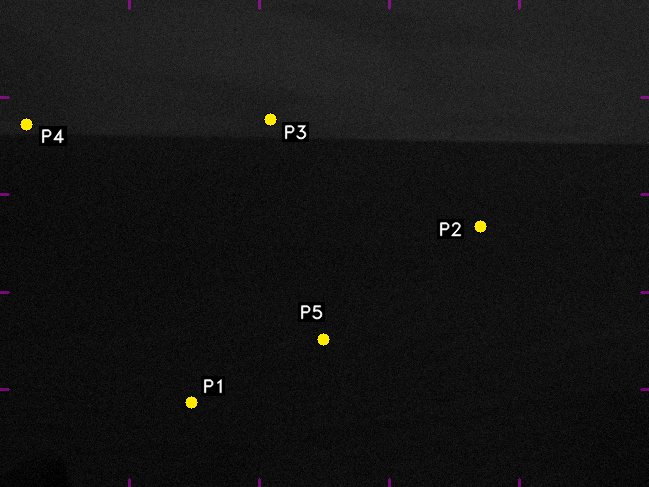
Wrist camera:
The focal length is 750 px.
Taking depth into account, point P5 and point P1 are 7.7 centimeters apart.
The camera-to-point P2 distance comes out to 51.0 centimeters.
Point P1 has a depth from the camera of 37.5 centimeters.
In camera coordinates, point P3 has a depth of 64.7 centimeters.
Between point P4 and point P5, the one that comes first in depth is point P5.
